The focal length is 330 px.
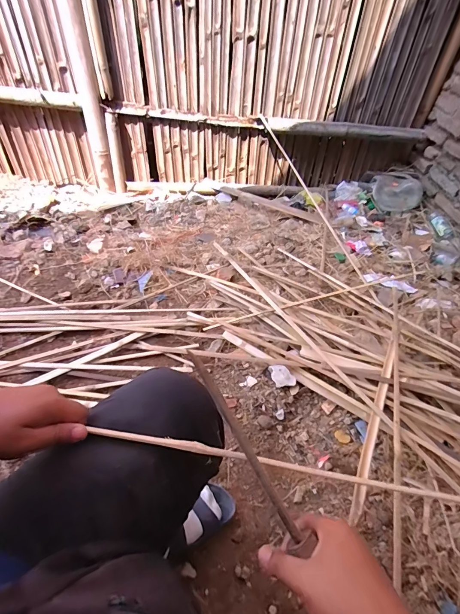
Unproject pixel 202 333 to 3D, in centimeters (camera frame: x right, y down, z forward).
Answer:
(-8.5, 8.4, 104.4)

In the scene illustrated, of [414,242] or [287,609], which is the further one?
[414,242]

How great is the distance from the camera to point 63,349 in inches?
38.97

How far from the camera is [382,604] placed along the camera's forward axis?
0.26m

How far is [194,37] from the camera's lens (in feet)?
4.20

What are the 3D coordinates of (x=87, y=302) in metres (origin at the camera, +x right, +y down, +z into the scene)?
(-0.487, -0.017, 1.143)

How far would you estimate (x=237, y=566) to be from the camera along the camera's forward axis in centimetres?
65.6

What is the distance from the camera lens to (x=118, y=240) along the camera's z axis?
1334 millimetres

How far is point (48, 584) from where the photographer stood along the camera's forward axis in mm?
236

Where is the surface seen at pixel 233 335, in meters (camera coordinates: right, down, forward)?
(0.011, 0.088, 1.022)

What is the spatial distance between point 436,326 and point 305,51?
118.1 cm

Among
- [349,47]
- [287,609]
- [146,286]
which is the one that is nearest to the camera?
[287,609]

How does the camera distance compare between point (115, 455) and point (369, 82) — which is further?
point (369, 82)

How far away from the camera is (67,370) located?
37.00 inches

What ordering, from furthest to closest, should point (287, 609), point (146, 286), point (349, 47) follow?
point (349, 47) > point (146, 286) > point (287, 609)

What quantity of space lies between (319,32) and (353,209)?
70.6cm

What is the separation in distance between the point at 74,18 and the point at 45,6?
95mm

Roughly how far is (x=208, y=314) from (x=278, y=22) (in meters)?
1.15

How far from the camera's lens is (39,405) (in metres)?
0.36

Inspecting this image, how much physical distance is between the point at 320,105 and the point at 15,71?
1244mm

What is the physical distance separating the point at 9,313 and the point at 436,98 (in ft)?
6.49

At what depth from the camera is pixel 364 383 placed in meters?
0.87
